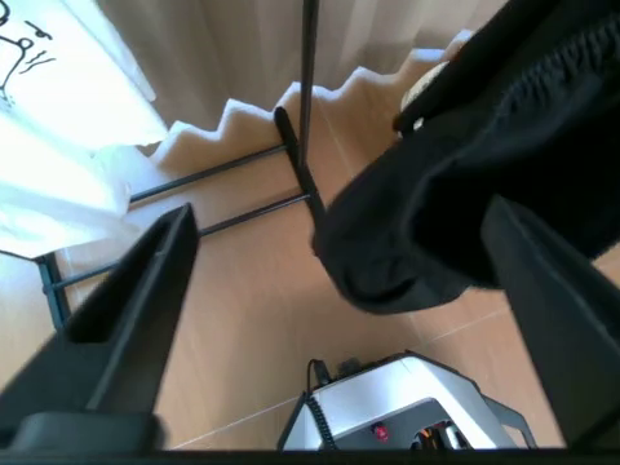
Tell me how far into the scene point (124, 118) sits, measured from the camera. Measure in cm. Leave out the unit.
77.8

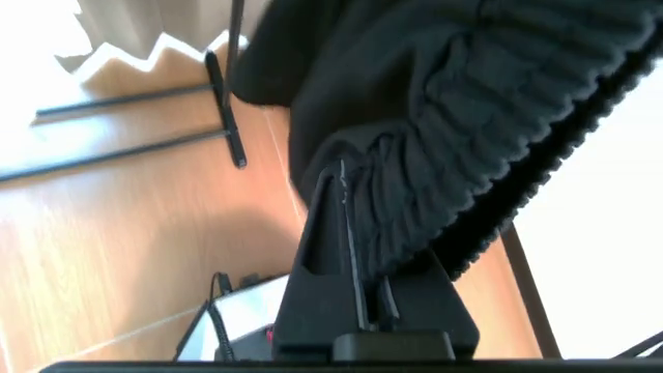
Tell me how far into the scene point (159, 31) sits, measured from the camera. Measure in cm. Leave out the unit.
106.1

